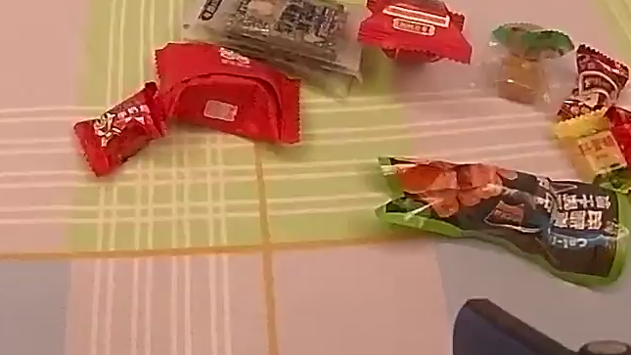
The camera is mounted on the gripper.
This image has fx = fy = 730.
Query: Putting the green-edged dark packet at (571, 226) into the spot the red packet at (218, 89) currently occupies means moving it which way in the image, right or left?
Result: Left.
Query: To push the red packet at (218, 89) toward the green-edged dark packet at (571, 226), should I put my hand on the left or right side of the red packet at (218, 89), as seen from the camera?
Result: Left.
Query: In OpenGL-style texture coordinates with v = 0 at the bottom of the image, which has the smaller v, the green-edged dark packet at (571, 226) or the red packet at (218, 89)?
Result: The green-edged dark packet.
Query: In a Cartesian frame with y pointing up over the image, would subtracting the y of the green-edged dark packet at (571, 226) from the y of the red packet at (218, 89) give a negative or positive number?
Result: Positive.
